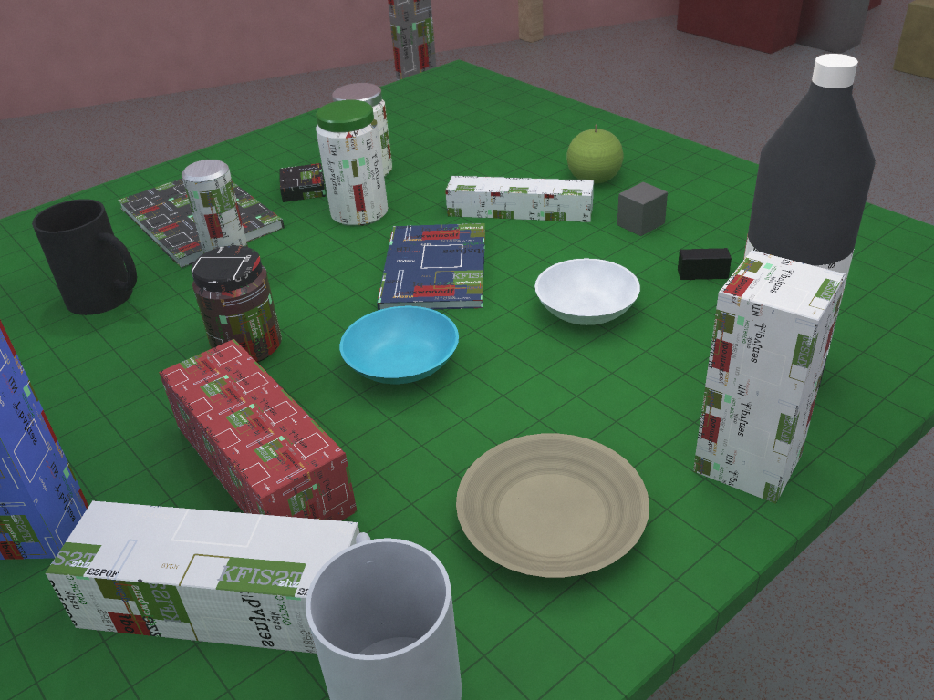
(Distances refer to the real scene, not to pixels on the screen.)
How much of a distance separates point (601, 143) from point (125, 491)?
72.7 centimetres

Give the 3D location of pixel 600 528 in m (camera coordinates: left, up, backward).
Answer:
(-0.109, -0.145, -0.705)

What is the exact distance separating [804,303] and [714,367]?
89mm

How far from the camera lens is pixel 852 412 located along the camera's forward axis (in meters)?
0.801

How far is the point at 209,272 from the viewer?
2.810ft

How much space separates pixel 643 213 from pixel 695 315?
0.178 m

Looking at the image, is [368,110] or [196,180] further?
[368,110]

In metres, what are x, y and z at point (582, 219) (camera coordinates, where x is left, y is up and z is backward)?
(-0.147, 0.167, -1.106)

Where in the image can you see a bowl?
(399,344)

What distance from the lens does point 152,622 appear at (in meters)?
0.640

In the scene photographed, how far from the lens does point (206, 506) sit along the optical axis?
755mm

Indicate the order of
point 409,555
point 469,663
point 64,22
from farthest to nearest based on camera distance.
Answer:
point 64,22, point 469,663, point 409,555

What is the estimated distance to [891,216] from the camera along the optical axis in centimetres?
107.6

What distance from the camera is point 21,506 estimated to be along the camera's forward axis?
67.9 cm

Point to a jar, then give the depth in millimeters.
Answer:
(236, 300), 857 millimeters

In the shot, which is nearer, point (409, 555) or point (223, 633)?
point (409, 555)

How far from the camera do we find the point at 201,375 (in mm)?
787

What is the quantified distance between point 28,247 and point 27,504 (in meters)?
0.579

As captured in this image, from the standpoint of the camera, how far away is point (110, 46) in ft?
10.673
